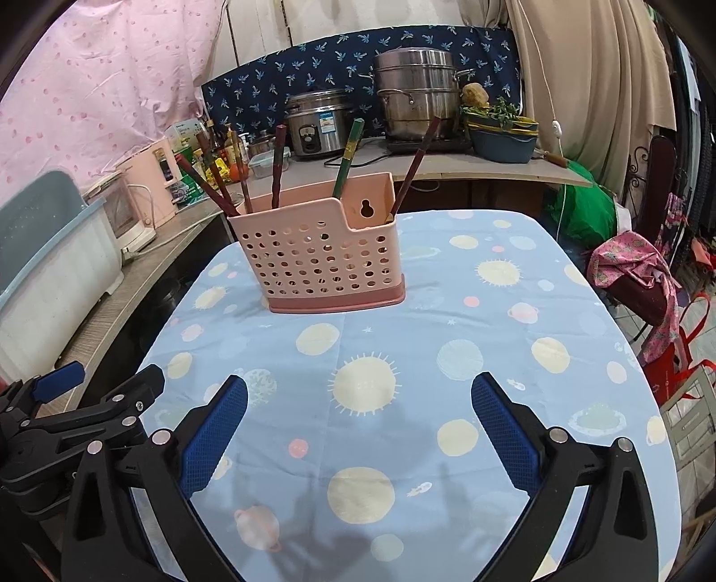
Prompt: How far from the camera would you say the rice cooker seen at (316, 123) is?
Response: From where the picture was taken, the rice cooker seen at (316, 123) is about 80.2 cm away.

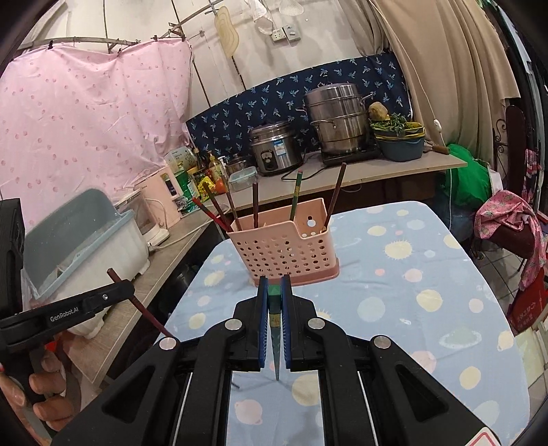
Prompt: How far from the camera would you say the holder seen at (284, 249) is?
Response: From where the picture was taken, the holder seen at (284, 249) is about 38.6 cm away.

